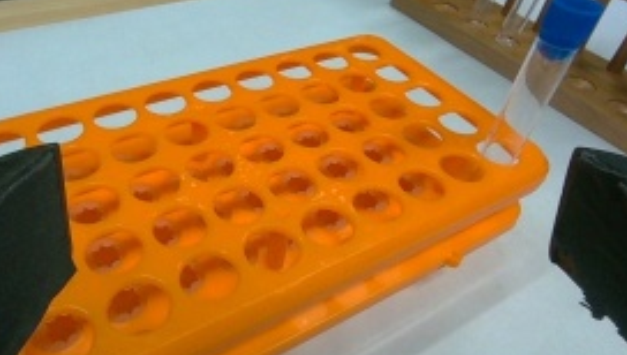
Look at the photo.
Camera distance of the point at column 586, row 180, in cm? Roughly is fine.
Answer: 8 centimeters
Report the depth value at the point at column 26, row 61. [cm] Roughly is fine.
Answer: 30 centimeters
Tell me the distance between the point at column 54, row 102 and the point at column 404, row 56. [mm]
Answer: 201 millimeters
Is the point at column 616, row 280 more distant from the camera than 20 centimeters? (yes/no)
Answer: No
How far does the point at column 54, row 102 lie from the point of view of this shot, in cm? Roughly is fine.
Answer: 28 centimeters
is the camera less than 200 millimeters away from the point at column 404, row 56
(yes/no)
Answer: No
